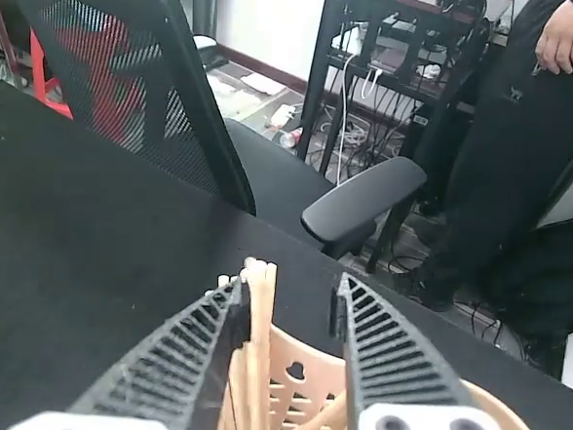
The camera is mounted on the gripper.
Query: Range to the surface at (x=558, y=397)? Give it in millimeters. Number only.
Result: 365
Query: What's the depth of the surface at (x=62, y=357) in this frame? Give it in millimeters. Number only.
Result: 333
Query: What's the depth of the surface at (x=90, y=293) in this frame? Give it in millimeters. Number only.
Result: 371
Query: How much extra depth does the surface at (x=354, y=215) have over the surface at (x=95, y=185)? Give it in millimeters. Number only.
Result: 81
